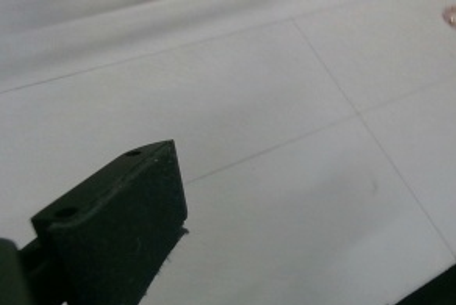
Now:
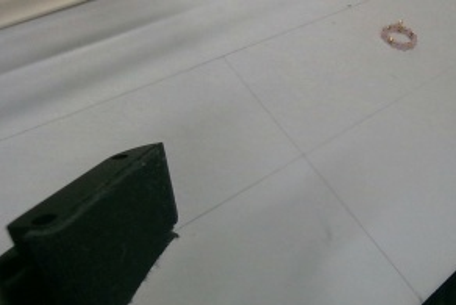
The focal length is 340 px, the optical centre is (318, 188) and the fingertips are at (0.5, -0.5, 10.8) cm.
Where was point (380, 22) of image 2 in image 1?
[443, 2]
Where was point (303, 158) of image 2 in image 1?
[357, 117]
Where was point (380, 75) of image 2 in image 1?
[438, 52]
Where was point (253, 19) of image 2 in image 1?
out of view
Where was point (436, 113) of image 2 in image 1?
out of view
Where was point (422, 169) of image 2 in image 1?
out of view
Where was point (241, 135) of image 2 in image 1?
[300, 89]
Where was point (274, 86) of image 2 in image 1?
[336, 50]
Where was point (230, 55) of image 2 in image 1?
[297, 18]
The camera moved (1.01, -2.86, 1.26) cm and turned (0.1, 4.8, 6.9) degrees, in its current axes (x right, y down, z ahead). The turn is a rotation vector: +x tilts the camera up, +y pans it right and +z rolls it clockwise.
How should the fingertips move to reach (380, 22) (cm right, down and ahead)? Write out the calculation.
Match in image 1: (443, 2)
Lens distortion: small
Corrected for the turn = (443, 2) rotated by (-0.1, -4.8, -6.9) degrees = (389, -4)
Disparity in y = -4 − 22 = -26 px
Pixels from centre = -4 − 188 = -192 px
Depth = (focal length × move down − pixels from centre × move ahead) ÷ disparity = (340 × (-2.86) − (-192) × 1.26) ÷ (-26) = (-972.4 − (-241.92)) ÷ (-26) = -730.48 ÷ (-26) = 28.1 cm
Right of the camera = (x − centre x) × depth ÷ focal length = (380 − 318) × 28.1 ÷ 340 = 5.1 cm
Down from the camera = (y − centre y) × depth ÷ focal length = (22 − 188) × 28.1 ÷ 340 = -13.7 cm
From the fingertips = (right, down, depth) − fingertips = (5.1, -13.7, 28.1) − (0.5, -0.5, 10.8) = (4.6, -13.2, 17.3) cm
Between the fingers? no
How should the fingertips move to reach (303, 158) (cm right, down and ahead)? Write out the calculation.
Match in image 1: (357, 117)
Lens distortion: small
Corrected for the turn = (357, 117) rotated by (-0.1, -4.8, -6.9) degrees = (320, 116)
Disparity in y = 116 − 158 = -42 px
Pixels from centre = 116 − 188 = -72 px
Depth = (focal length × move down − pixels from centre × move ahead) ÷ disparity = (340 × (-2.86) − (-72) × 1.26) ÷ (-42) = (-972.4 − (-90.72)) ÷ (-42) = -881.68 ÷ (-42) = 21.0 cm
Right of the camera = (x − centre x) × depth ÷ focal length = (303 − 318) × 21.0 ÷ 340 = -0.9 cm
Down from the camera = (y − centre y) × depth ÷ focal length = (158 − 188) × 21.0 ÷ 340 = -1.9 cm
From the fingertips = (right, down, depth) − fingertips = (-0.9, -1.9, 21.0) − (0.5, -0.5, 10.8) = (-1.4, -1.4, 10.2) cm
Between the fingers? no
